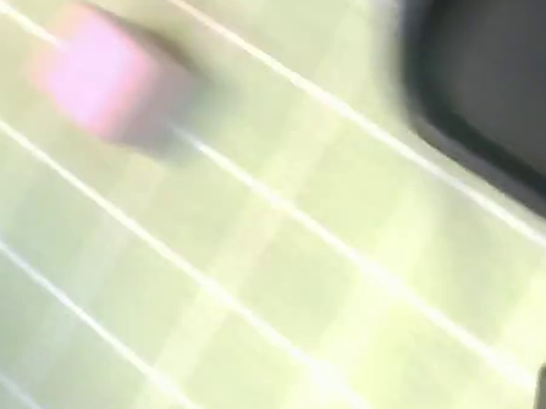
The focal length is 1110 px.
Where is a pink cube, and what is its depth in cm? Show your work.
Position in the image: (111, 76)
Edge pixels: (54, 50), (175, 110)
Apparent span = √((175 - 54)² + (110 - 50)²) = 135 px
Physical span ≈ 4.9 cm
Distance from the camera = focal length · physical span / apparent span = 1110 · 4.9 / 135 = 40.3 cm
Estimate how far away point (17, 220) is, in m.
0.447
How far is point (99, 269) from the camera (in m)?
0.426
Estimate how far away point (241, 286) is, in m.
0.400
